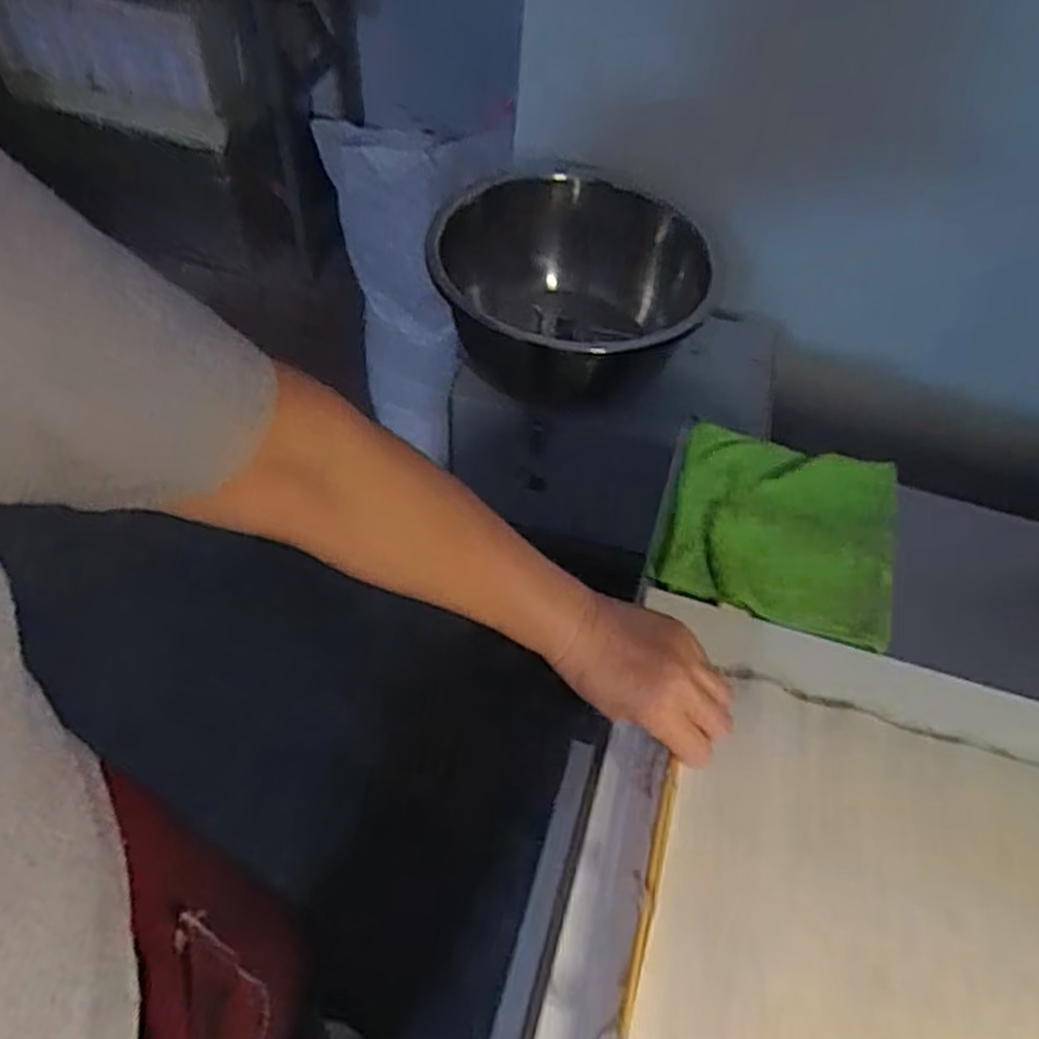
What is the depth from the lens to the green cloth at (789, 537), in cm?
70.5
